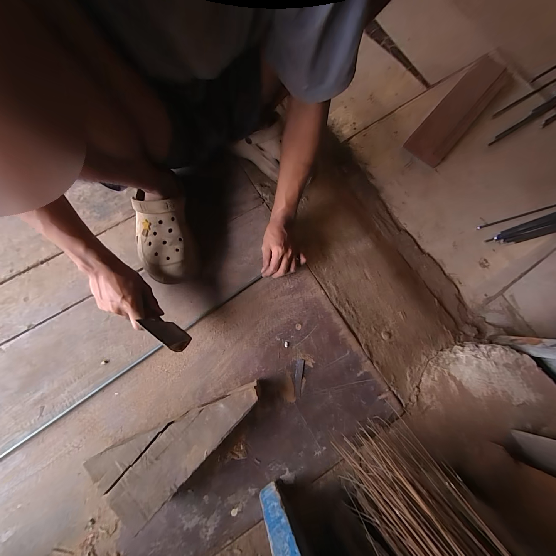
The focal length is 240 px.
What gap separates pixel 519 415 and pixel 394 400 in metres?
0.26

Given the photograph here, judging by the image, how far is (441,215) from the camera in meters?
0.80

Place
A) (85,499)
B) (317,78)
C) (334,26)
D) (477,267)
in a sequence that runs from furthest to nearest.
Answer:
(477,267)
(85,499)
(317,78)
(334,26)

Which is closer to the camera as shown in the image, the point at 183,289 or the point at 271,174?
the point at 183,289

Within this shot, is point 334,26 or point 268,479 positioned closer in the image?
point 334,26

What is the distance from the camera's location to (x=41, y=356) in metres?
0.49

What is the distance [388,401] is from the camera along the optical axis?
0.48 m

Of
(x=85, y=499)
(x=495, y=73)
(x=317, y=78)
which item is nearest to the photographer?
(x=317, y=78)

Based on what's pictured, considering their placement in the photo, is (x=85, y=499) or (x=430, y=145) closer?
(x=85, y=499)

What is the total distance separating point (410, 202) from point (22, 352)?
107.2 centimetres

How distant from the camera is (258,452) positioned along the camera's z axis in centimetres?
45.5

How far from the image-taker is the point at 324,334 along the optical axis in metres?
0.51

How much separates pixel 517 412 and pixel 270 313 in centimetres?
54.6

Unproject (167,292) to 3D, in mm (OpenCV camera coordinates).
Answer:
(-241, 31, 520)

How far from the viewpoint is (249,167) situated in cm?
59.8

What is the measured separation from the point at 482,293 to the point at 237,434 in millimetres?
793

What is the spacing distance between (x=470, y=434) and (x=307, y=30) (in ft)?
2.34

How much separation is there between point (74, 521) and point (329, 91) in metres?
0.83

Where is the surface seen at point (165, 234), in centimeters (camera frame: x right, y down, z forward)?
(-21.9, -8.4, 46.5)

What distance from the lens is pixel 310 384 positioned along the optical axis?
485mm

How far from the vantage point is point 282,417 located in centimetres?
47.0

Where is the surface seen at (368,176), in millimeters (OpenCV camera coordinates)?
(295, -329, 777)

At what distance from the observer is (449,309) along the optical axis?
2.259 ft
